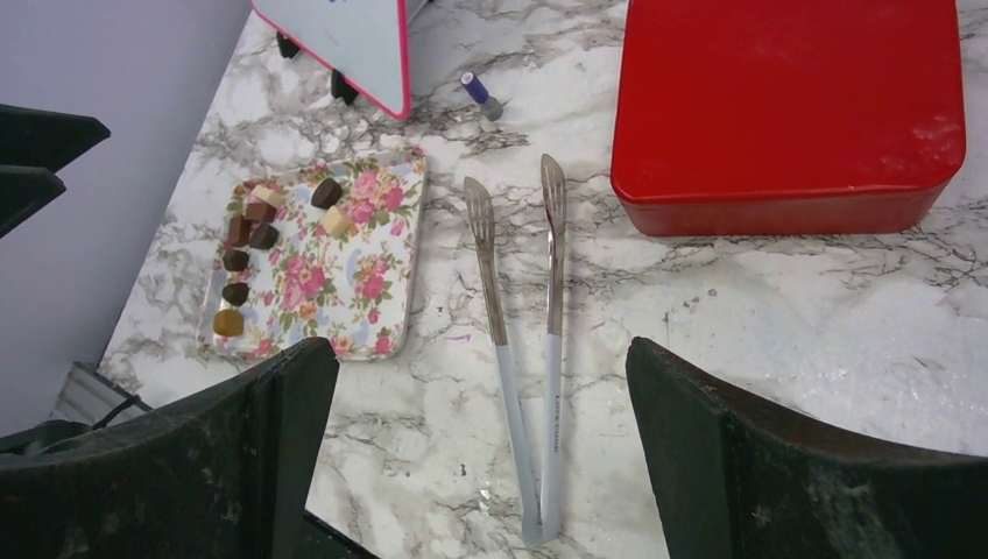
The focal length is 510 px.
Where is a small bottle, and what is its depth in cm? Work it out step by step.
Location: (471, 84)
Endpoints: (465, 72), (498, 118)
Apparent span = sqrt((498 - 465)^2 + (118 - 72)^2) = 57 px
Physical span ≈ 5.4 cm
Depth = focal length * physical span / apparent span = 510 * 5.4 / 57 = 48.3 cm
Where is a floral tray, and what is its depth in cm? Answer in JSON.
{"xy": [331, 284], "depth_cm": 51.8}
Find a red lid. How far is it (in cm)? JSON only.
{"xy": [790, 99], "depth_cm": 29.9}
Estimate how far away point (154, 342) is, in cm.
63.9
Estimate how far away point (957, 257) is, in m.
0.29
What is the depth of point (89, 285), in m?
0.70
